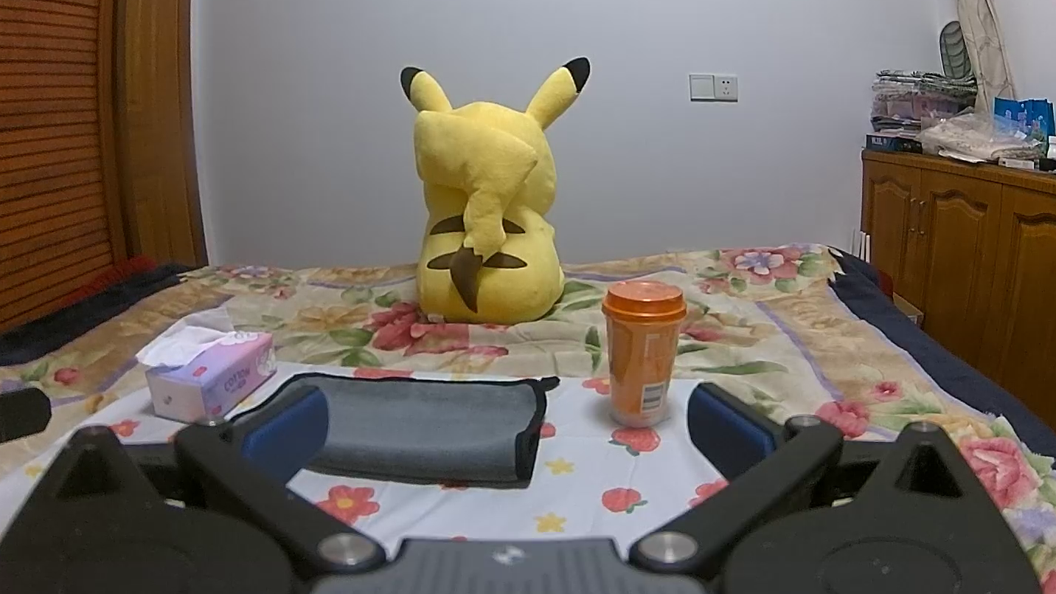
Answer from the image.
If a point cloud filter discards everything nearer than a cutoff distance, which of the yellow plush toy or the orange cup could survive while the other is cut?
[A] the yellow plush toy
[B] the orange cup
[A] the yellow plush toy
If depth keying removed only the more distant of the yellow plush toy and the orange cup, would the orange cup disappear from the picture?
[A] yes
[B] no
[B] no
